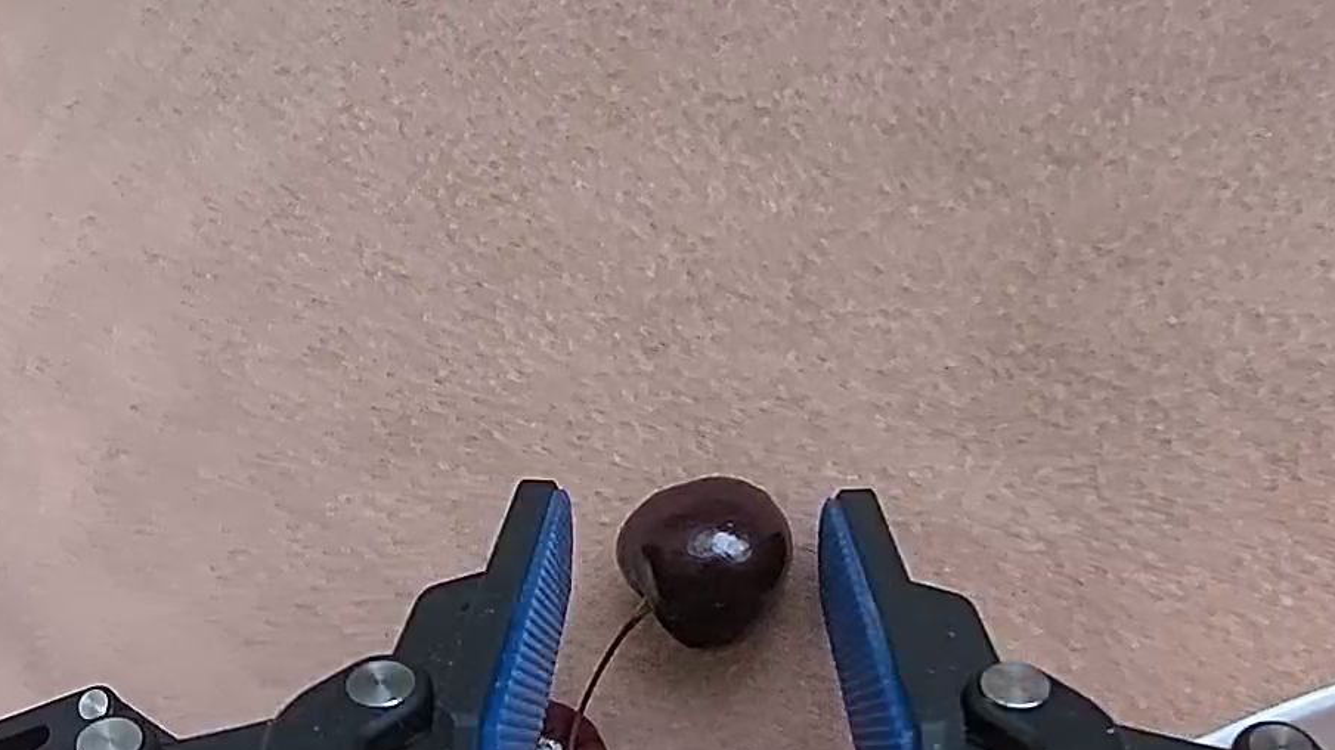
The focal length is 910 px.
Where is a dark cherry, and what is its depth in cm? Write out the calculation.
Location: (705, 552)
Edges: (651, 610), (767, 494)
Span in the image = √((767 - 651)² + (610 - 494)²) = 164 px
Real span ≈ 2.3 cm
Depth = focal length · real span / span in the image = 910 · 2.3 / 164 = 12.8 cm
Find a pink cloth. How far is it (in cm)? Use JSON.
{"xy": [1287, 260], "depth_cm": 11.7}
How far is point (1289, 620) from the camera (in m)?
0.104
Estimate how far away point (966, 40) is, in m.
0.145
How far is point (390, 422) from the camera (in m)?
0.164
